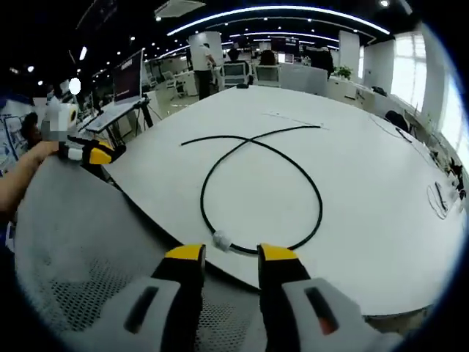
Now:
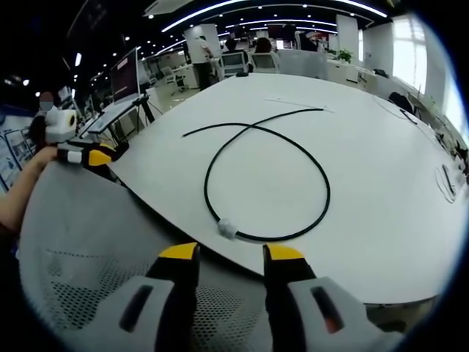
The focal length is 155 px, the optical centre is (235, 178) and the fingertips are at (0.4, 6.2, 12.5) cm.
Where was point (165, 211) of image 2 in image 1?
[159, 218]
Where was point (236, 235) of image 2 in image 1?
[230, 247]
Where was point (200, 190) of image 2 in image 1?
[196, 200]
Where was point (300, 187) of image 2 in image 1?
[294, 202]
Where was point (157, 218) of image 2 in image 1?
[151, 224]
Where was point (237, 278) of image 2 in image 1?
[230, 288]
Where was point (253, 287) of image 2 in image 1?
[247, 298]
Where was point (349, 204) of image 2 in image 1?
[342, 220]
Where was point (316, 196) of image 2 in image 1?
[309, 211]
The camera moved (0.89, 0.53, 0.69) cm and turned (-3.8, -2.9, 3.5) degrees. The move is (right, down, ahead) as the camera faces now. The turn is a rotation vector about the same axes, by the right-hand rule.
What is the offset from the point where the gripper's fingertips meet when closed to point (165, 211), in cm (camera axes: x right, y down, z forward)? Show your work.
Same point in image 1: (159, 218)
Lens distortion: too large to triangulate
Depth by eye ≈ 28.4 cm
Right of the camera ≈ -14.0 cm
Down from the camera ≈ 6.7 cm
From the fingertips = (right, down, depth) − fingertips = (-14.0, 6.7, 28.4) − (0.4, 6.2, 12.5) = (-14.4, 0.5, 15.9) cm
Is that point where the fingertips would close? no
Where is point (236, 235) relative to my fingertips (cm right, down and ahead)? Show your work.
Same point in image 1: (230, 247)
Lens distortion: small
Corrected for the turn = (230, 247) rotated by (3.8, 2.9, -3.5) degrees = (242, 235)
Shift in x = 242 − 236 = 6 px, too small to triangulate
Depth by eye ≈ 23.2 cm
Right of the camera ≈ 0.2 cm
Down from the camera ≈ 9.1 cm
From the fingertips = (right, down, depth) − fingertips = (0.2, 9.1, 23.2) − (0.4, 6.2, 12.5) = (-0.2, 2.9, 10.7) cm
Is that point where the fingertips would close? no
